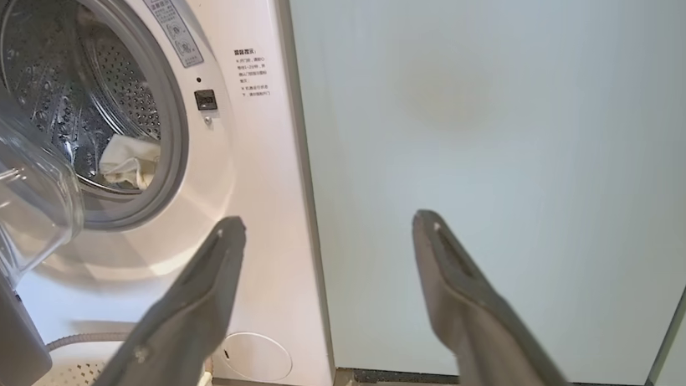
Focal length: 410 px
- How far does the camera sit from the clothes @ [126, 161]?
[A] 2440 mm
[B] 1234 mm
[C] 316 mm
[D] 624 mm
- D
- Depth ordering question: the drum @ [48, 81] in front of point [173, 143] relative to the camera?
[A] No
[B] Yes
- A
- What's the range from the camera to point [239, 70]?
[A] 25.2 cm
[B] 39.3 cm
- B
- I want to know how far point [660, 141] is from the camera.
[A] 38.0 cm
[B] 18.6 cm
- A
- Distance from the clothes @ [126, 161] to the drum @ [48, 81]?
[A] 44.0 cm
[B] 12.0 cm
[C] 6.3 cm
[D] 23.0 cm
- D
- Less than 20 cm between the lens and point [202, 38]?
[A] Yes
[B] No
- B
